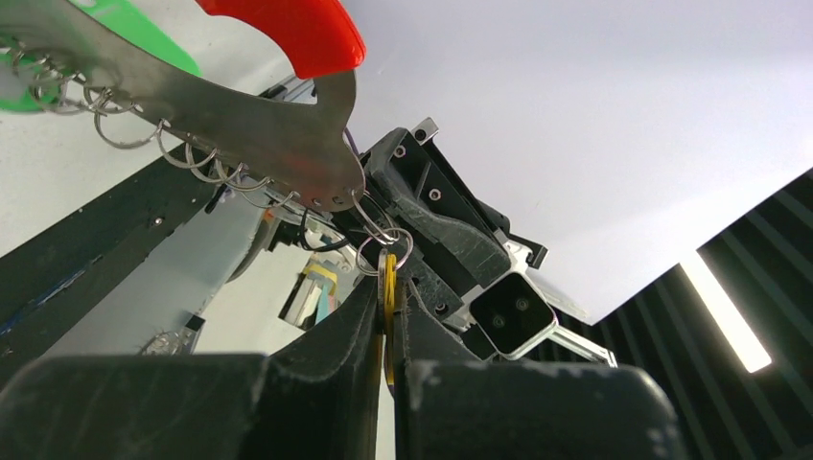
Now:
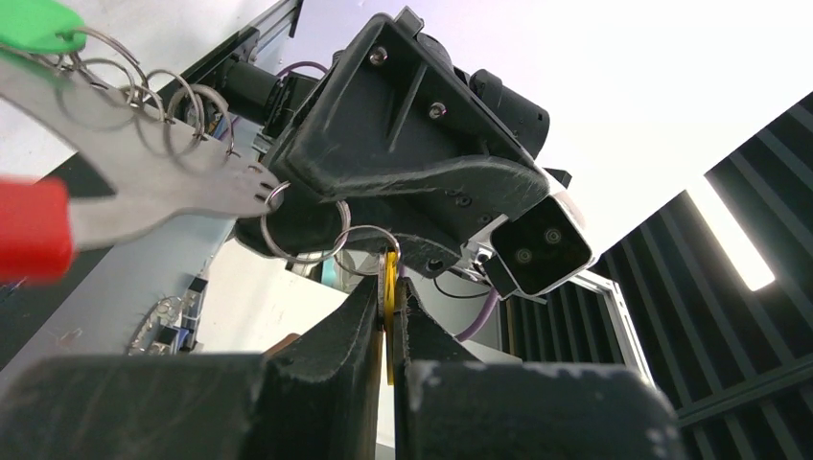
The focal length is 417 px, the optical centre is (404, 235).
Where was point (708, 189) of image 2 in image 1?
[702, 266]
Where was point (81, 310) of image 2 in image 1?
[86, 336]
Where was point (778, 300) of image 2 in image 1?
[776, 383]
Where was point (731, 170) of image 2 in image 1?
[725, 249]
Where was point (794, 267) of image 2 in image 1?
[792, 353]
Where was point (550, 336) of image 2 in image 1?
hidden
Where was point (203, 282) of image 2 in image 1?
[200, 320]
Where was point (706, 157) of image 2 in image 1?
[697, 234]
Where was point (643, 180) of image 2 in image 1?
[638, 252]
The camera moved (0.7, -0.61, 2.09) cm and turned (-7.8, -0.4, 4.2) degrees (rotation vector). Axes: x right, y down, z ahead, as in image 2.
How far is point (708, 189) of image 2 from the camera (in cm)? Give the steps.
Same point in image 1: (702, 266)
Lens distortion: small
With the camera's turn undone = (702, 266) rotated by (7.8, 0.4, -4.2) degrees = (707, 187)
Parallax in y = 187 - 189 = -2 px, too small to triangulate
Depth: about 236.8 cm
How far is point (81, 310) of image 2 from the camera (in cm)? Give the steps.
Same point in image 1: (86, 336)
Lens distortion: small
With the camera's turn undone = (86, 336) rotated by (7.8, 0.4, -4.2) degrees = (105, 299)
Parallax in x = 105 - 81 = 24 px
Pixels from centre = 105 - 404 = -299 px
Depth = (focal length * move right - pixels from centre * move ahead) / parallax = (417 * 0.7 - (-299) * 2.09) / 24 = (291.9 - (-624.91)) / 24 = 916.81 / 24 = 38.2 cm
